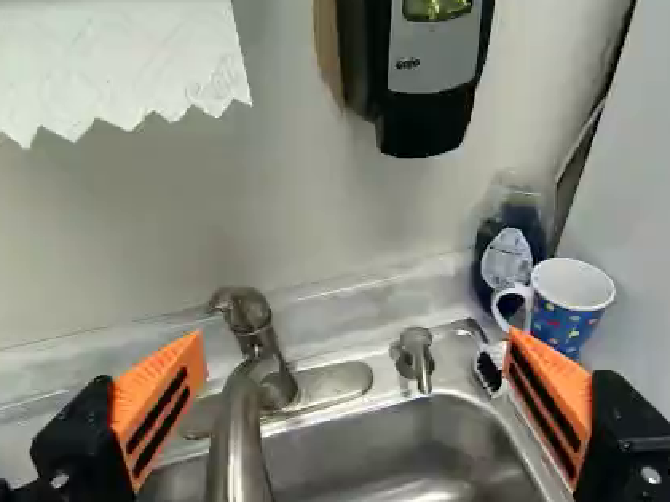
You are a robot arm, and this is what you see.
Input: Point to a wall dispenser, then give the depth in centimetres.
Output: (x=433, y=13), 28 centimetres
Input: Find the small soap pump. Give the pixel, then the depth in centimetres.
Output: (x=417, y=359), 48 centimetres
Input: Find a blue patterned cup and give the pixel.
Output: (x=571, y=317)
